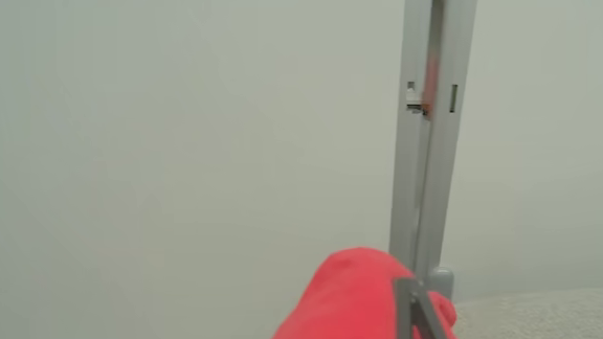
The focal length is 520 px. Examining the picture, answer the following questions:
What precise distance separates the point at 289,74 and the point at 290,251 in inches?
9.41

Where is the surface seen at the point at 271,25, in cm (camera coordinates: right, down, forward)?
(-3.1, -16.4, 66.0)

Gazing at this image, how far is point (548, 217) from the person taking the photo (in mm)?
745

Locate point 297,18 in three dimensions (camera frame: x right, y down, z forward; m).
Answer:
(0.000, -0.173, 0.659)

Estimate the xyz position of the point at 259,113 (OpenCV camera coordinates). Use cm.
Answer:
(-5.0, -6.8, 68.9)

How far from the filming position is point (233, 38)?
662 millimetres

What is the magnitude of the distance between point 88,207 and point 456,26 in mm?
525

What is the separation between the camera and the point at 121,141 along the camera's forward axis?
693 mm

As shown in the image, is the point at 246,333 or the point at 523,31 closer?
the point at 523,31

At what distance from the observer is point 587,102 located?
0.694 meters

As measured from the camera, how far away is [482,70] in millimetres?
683

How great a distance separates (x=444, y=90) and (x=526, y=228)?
9.81 inches

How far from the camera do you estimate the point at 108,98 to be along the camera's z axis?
67.8cm

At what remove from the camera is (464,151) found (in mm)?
714

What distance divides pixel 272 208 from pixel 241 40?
0.697 ft

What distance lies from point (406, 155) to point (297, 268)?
8.84 inches

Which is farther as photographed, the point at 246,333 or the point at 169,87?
the point at 246,333

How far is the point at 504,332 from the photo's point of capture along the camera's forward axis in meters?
0.403

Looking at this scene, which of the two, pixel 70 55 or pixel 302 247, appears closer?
pixel 70 55

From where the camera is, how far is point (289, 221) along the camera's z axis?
732 mm

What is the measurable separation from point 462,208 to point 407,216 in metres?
0.082
